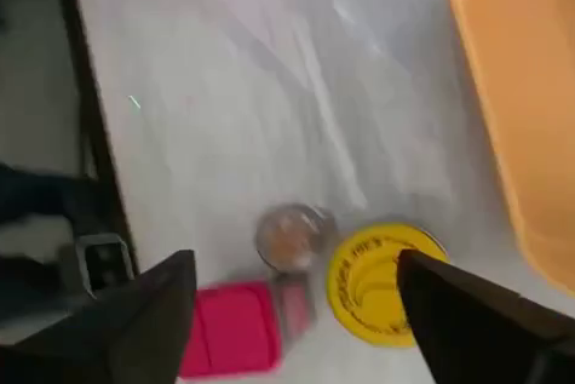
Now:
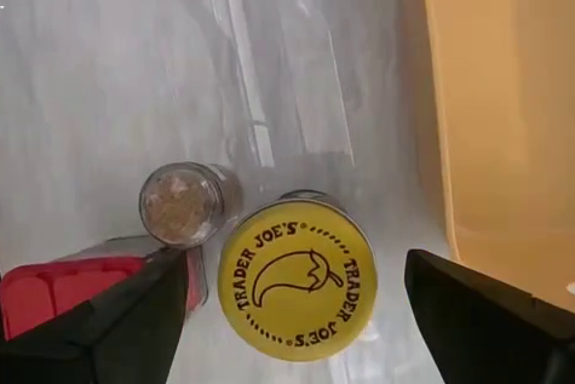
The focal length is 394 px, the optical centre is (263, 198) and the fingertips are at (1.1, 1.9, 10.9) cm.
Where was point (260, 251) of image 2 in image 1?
[356, 262]
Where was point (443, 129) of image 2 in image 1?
[496, 142]
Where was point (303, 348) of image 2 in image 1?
[398, 336]
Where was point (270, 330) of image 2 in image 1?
[370, 323]
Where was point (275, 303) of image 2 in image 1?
[372, 301]
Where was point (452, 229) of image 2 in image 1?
[518, 233]
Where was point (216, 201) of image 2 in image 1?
[316, 232]
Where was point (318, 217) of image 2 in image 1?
[399, 232]
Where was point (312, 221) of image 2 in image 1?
[395, 235]
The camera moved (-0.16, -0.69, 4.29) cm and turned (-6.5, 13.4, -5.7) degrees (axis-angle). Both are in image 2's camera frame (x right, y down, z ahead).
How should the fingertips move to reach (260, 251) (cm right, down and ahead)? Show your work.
In image 1: (356, 262)
Lens distortion: small
With the camera's turn undone = (356, 262) rotated by (6.5, -13.4, 5.7) degrees = (257, 220)
Parallax in y = 220 - 251 = -31 px
Pixels from centre = 220 - 198 = 22 px
Depth = (focal length * move down - pixels from centre * move ahead) / parallax = (394 * (-0.69) - 22 * 4.29) / (-31) = (-271.86 - 94.38) / (-31) = -366.24 / (-31) = 11.8 cm
Right of the camera = (x - centre x) * depth / focal length = (260 - 263) * 11.8 / 394 = -0.1 cm
Down from the camera = (y - centre y) * depth / focal length = (251 - 198) * 11.8 / 394 = 1.6 cm
From the fingertips = (right, down, depth) - fingertips = (-0.1, 1.6, 11.8) - (1.1, 1.9, 10.9) = (-1.2, -0.3, 0.9) cm
Between the fingers? maybe
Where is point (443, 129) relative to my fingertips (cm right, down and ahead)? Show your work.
In image 1: (496, 142)
Lens distortion: small
With the camera's turn undone = (496, 142) rotated by (6.5, -13.4, 5.7) degrees = (394, 121)
Parallax in x = 394 - 443 = -49 px
Pixels from centre = 394 - 263 = 131 px
Depth = (focal length * move right - pixels from centre * move ahead) / parallax = (394 * (-0.16) - 131 * 4.29) / (-49) = (-63.04 - 561.99) / (-49) = -625.03 / (-49) = 12.8 cm
Right of the camera = (x - centre x) * depth / focal length = (443 - 263) * 12.8 / 394 = 5.8 cm
Down from the camera = (y - centre y) * depth / focal length = (129 - 198) * 12.8 / 394 = -2.2 cm
From the fingertips = (right, down, depth) - fingertips = (5.8, -2.2, 12.8) - (1.1, 1.9, 10.9) = (4.7, -4.1, 1.9) cm
Between the fingers? no
